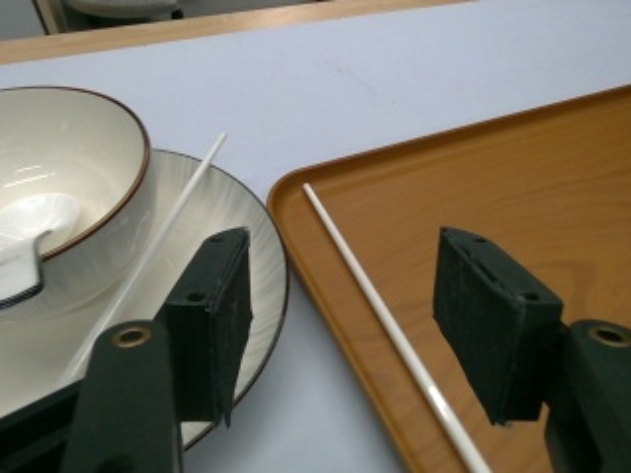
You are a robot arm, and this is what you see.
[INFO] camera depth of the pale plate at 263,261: 21 centimetres
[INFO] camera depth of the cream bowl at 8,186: 20 centimetres
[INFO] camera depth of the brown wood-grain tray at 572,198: 28 centimetres
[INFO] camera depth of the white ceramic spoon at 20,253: 12 centimetres
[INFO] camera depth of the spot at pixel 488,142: 32 centimetres
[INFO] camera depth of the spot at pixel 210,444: 17 centimetres
